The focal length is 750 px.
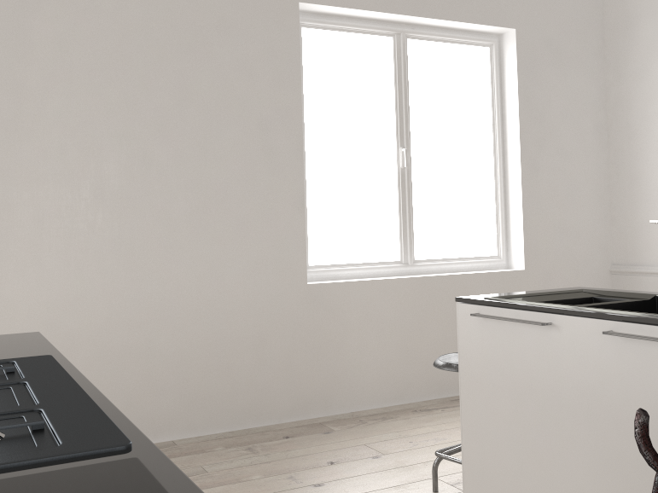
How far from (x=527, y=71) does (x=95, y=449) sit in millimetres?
5138

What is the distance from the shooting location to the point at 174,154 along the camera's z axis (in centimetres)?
433

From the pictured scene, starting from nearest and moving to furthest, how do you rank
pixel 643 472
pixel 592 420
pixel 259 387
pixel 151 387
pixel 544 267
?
pixel 643 472
pixel 592 420
pixel 151 387
pixel 259 387
pixel 544 267

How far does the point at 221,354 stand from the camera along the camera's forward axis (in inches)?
176

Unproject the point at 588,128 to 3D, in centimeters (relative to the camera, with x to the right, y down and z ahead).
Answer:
(201, -92, 578)

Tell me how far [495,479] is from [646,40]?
4.08 metres

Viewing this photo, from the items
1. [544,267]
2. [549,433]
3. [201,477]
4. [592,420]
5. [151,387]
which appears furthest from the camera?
[544,267]

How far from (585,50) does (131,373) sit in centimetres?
409

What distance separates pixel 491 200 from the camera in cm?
564

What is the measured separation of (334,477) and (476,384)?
3.72 feet

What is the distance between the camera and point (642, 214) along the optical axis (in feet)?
18.4

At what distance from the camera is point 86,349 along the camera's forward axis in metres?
4.13

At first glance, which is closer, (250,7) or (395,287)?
(250,7)

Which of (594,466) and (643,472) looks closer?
(643,472)

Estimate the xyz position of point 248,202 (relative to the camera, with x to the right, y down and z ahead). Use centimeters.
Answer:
(-48, -27, 453)

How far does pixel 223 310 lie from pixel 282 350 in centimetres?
46

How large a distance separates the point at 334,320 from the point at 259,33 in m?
1.84

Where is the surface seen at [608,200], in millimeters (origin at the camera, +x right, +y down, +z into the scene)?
(2194, -358, 5870)

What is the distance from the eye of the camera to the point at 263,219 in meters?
4.57

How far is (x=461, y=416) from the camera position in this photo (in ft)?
9.28

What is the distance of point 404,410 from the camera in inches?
189

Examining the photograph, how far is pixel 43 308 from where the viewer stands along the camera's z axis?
402 cm

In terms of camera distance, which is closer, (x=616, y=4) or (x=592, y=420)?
(x=592, y=420)
